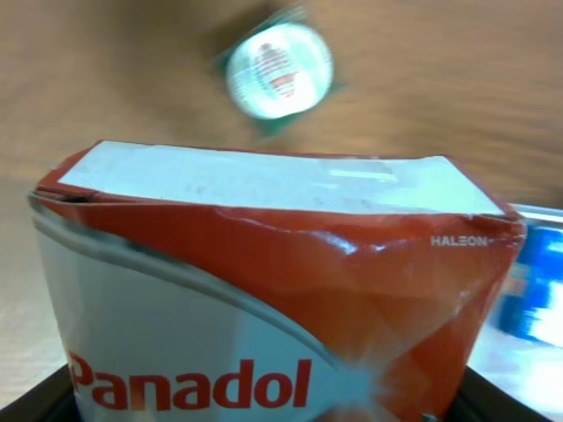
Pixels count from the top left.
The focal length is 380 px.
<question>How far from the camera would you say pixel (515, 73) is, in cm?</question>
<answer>Roughly 34.9 cm</answer>
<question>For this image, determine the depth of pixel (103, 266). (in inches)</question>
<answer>Roughly 2.0 in</answer>
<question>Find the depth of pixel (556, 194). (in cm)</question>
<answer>Roughly 38.0 cm</answer>
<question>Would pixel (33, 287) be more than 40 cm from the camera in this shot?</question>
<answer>No</answer>
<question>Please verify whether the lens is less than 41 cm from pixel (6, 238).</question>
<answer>Yes</answer>
